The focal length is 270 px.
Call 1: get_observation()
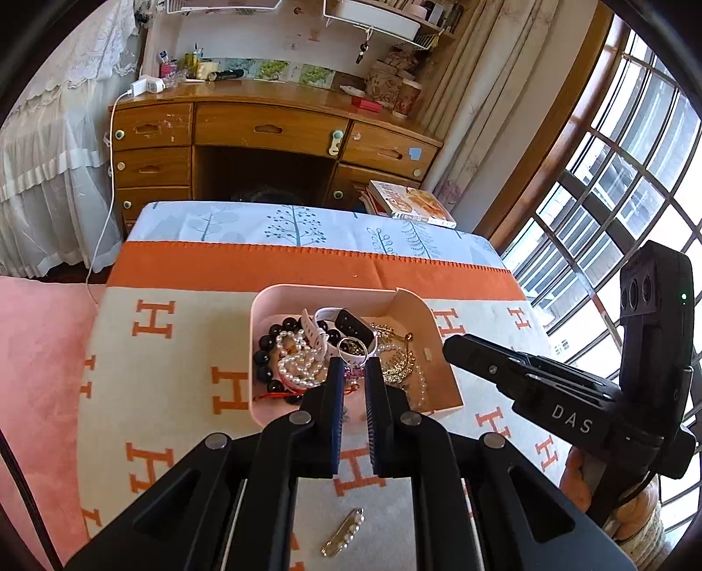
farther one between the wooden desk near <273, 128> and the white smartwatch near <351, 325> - The wooden desk
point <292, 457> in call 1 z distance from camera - 6.1cm
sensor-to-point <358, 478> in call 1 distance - 19.1cm
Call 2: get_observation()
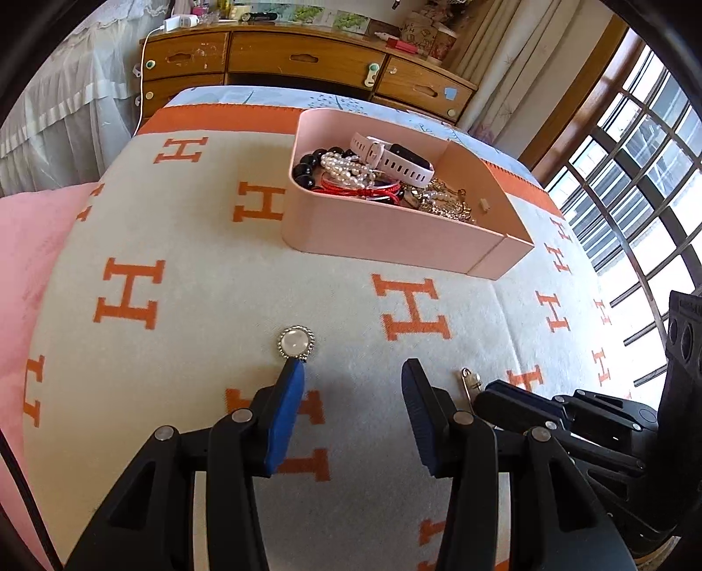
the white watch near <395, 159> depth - 16.9cm
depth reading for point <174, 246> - 13.9cm
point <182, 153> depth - 18.0cm
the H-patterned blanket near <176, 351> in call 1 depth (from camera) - 20.9cm
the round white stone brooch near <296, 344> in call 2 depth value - 13.3cm
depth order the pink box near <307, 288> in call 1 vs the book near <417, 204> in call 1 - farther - The book
